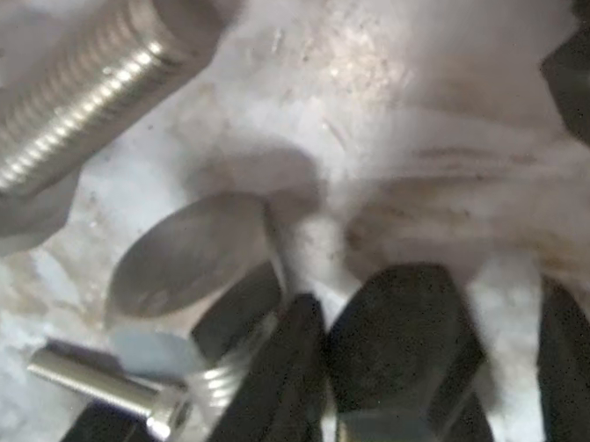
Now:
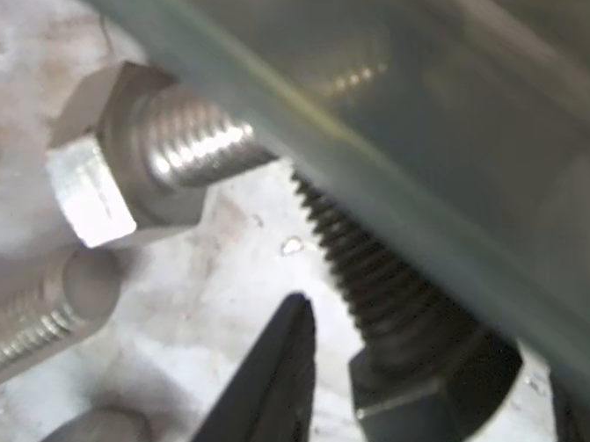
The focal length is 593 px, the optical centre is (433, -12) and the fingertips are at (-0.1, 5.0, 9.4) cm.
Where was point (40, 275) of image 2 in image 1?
[123, 2]
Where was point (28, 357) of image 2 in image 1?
[124, 113]
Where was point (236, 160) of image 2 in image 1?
out of view
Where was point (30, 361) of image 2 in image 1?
[127, 119]
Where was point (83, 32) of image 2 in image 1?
out of view
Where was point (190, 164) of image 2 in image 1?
out of view
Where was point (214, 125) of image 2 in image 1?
out of view
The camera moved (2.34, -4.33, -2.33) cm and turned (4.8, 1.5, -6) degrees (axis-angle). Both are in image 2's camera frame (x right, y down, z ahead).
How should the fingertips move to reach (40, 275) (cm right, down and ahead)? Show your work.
Same point in image 1: (123, 2)
Lens distortion: small
Without the rotation = (123, 2) rotated by (-4.8, -1.5, 6) degrees = (100, 18)
Shift in y = 18 - 275 = -257 px
Pixels from centre = 18 - (-12) = 30 px
Depth = (focal length * move down - pixels from centre * move ahead) / shift = (593 * (-4.33) - 30 * (-2.33)) / (-257) = (-2567.69 - (-69.9)) / (-257) = -2497.79 / (-257) = 9.7 cm
Right of the camera: about -6.5 cm
Down from the camera: about 4.4 cm
Offset = (right, down, depth) - fingertips = (-6.5, 4.4, 9.7) - (-0.1, 5.0, 9.4) = (-6.4, -0.6, 0.3) cm
Between the fingers? no
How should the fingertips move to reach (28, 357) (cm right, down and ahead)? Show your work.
Same point in image 1: (124, 113)
Lens distortion: small
Without the rotation = (124, 113) rotated by (-4.8, -1.5, 6) degrees = (83, 133)
Shift in y = 133 - 357 = -224 px
Pixels from centre = 133 - (-12) = 145 px
Depth = (focal length * move down - pixels from centre * move ahead) / shift = (593 * (-4.33) - 145 * (-2.33)) / (-224) = (-2567.69 - (-337.85)) / (-224) = -2229.84 / (-224) = 10.0 cm
Right of the camera: about -6.8 cm
Down from the camera: about 5.8 cm
Offset = (right, down, depth) - fingertips = (-6.8, 5.8, 10.0) - (-0.1, 5.0, 9.4) = (-6.7, 0.8, 0.6) cm
Between the fingers? no
